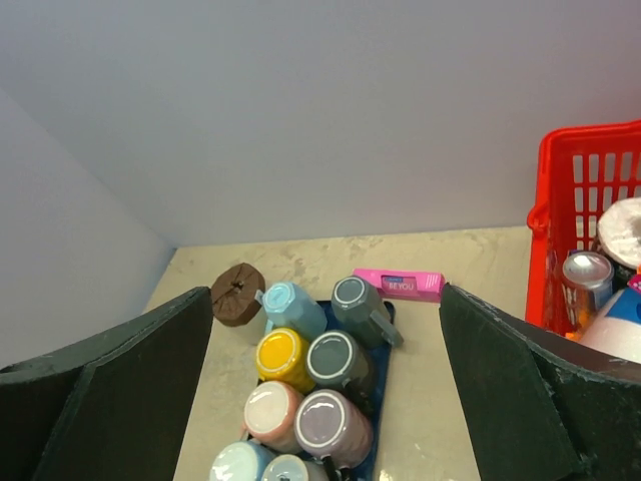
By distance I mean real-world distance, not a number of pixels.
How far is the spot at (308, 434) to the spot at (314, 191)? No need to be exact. 42 cm
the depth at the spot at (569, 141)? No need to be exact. 45 cm
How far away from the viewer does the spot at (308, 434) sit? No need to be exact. 51 cm
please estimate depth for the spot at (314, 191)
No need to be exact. 75 cm
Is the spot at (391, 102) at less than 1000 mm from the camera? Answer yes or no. yes
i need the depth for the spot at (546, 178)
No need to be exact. 42 cm
